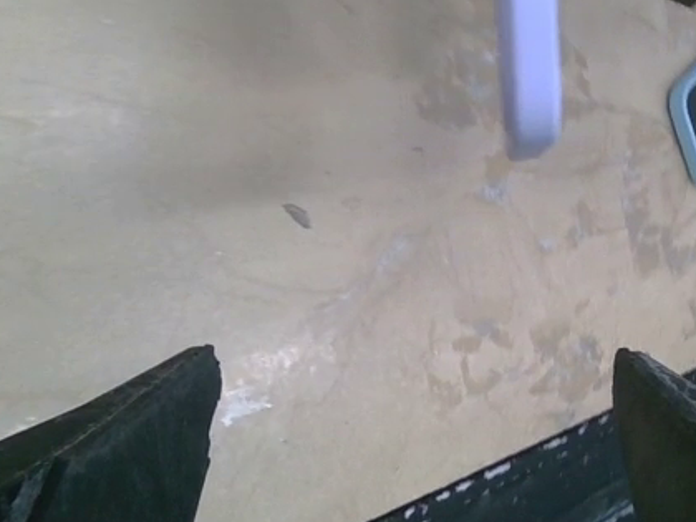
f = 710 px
For this image, determine the depth of the spot at (602, 101). Measure in meters. Roughly is fine.
Roughly 0.39 m.
Tell me how far it is between the spot at (602, 101) and the spot at (244, 231). Measure in meters. Roughly is fine.
Roughly 0.23 m.
Pick the nearer of the spot at (395, 252) and the spot at (73, 214).
The spot at (73, 214).
what depth is the spot at (193, 335) at
Measure in meters. Roughly is fine.
Roughly 0.27 m.
is the spot at (17, 151) closer than 0.4 m to the camera
Yep.
What is the depth value of the spot at (262, 110) (meters)? Roughly is fine.
Roughly 0.28 m.
please estimate depth for the spot at (244, 231)
Measure in meters. Roughly is fine.
Roughly 0.28 m.
